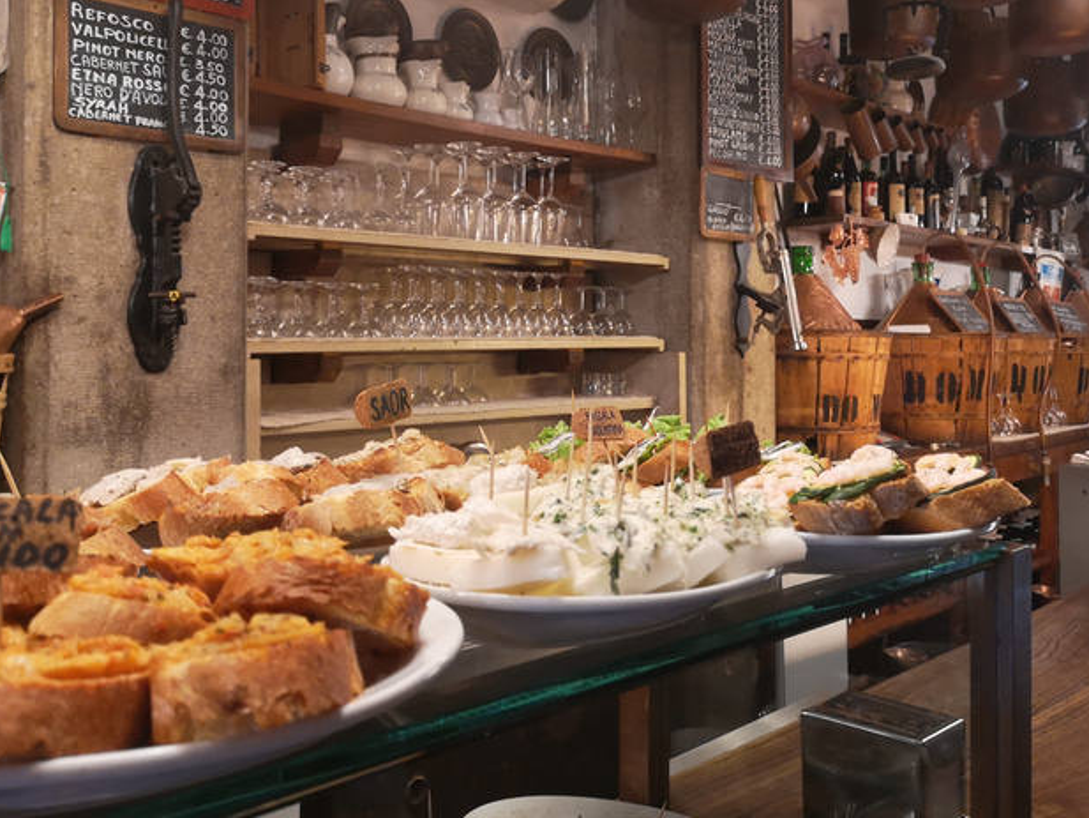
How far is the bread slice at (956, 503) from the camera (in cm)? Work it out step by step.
Endpoints: (901, 528), (1019, 490)
True size ≈ 14.9 cm
Apparent size = √((1019 − 901)² + (528 − 490)²) = 124 px
Focal length ≈ 1040 px
Distance from the camera = focal length × true size ÷ apparent size = 1040 × 14.9 ÷ 124 = 125.0 cm
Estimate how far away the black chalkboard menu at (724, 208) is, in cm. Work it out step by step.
Endpoints: (727, 169), (727, 241)
True size ≈ 29.7 cm
Apparent size = 241 − 169 = 72 px
Distance from the camera = focal length × true size ÷ apparent size = 1040 × 29.7 ÷ 72 = 429.0 cm
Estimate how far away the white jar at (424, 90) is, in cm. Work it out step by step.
Endpoints: (428, 59), (428, 113)
True size ≈ 18.8 cm
Apparent size = 113 − 59 = 54 px
Distance from the camera = focal length × true size ÷ apparent size = 1040 × 18.8 ÷ 54 = 362.1 cm
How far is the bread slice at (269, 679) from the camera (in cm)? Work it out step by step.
Endpoints: (150, 690), (357, 655)
True size ≈ 12.0 cm
Apparent size = √((357 − 150)² + (690 − 655)²) = 210 px
Distance from the camera = focal length × true size ÷ apparent size = 1040 × 12.0 ÷ 210 = 59.4 cm
